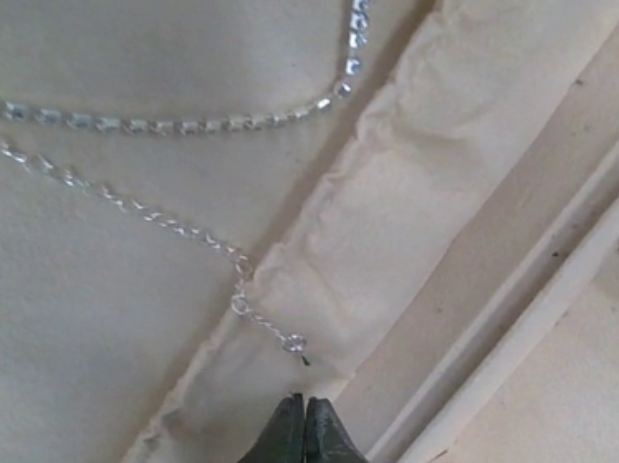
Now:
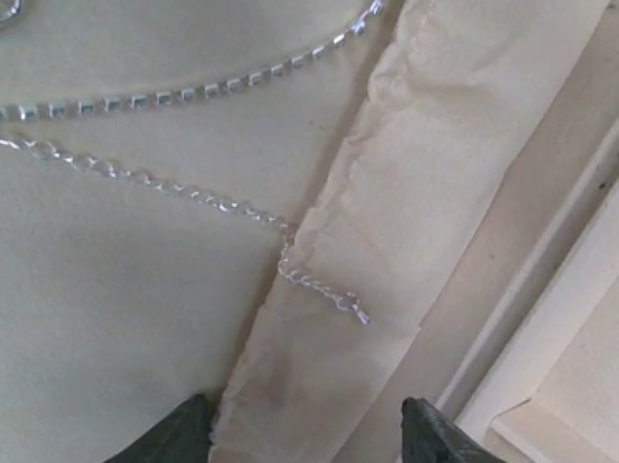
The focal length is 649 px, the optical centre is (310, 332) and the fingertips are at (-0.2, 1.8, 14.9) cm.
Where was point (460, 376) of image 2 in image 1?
[397, 427]
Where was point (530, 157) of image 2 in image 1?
[487, 216]
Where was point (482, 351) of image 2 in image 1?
[421, 404]
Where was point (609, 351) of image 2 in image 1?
[528, 410]
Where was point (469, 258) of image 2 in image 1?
[414, 310]
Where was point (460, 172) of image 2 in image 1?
[428, 223]
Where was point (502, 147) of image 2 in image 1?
[469, 203]
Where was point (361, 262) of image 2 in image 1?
[315, 303]
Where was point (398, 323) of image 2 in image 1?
[337, 366]
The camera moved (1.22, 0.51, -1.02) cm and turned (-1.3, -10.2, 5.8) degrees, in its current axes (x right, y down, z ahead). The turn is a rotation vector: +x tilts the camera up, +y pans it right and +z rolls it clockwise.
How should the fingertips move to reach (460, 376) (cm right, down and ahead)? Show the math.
In image 1: (397, 427)
Lens distortion: small
Corrected for the turn = (397, 427) rotated by (1.3, 10.2, -5.8) degrees = (527, 400)
Parallax in x = 527 - 460 = 67 px
Pixels from centre = 527 - 310 = 217 px
Depth = (focal length * move right - pixels from centre * move ahead) / parallax = (649 * 1.22 - 217 * (-1.02)) / 67 = (791.78 - (-221.34)) / 67 = 1013.12 / 67 = 15.1 cm
Right of the camera = (x - centre x) * depth / focal length = (460 - 310) * 15.1 / 649 = 3.5 cm
Down from the camera = (y - centre y) * depth / focal length = (376 - 332) * 15.1 / 649 = 1.0 cm
From the fingertips = (right, down, depth) - fingertips = (3.5, 1.0, 15.1) - (-0.2, 1.8, 14.9) = (3.7, -0.8, 0.2) cm
If I closed now, would that point be between the fingertips? maybe
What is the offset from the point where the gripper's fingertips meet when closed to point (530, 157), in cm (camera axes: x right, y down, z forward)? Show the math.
In image 1: (487, 216)
Lens distortion: small
Corrected for the turn = (487, 216) rotated by (1.3, 10.2, -5.8) degrees = (605, 168)
Parallax in x = 605 - 530 = 75 px
Pixels from centre = 605 - 310 = 295 px
Depth = (focal length * move right - pixels from centre * move ahead) / parallax = (649 * 1.22 - 295 * (-1.02)) / 75 = (791.78 - (-300.9)) / 75 = 1092.68 / 75 = 14.6 cm
Right of the camera = (x - centre x) * depth / focal length = (530 - 310) * 14.6 / 649 = 4.9 cm
Down from the camera = (y - centre y) * depth / focal length = (157 - 332) * 14.6 / 649 = -3.9 cm
From the fingertips = (right, down, depth) - fingertips = (4.9, -3.9, 14.6) - (-0.2, 1.8, 14.9) = (5.1, -5.7, -0.3) cm
If I closed now, would that point be between the fingertips? no
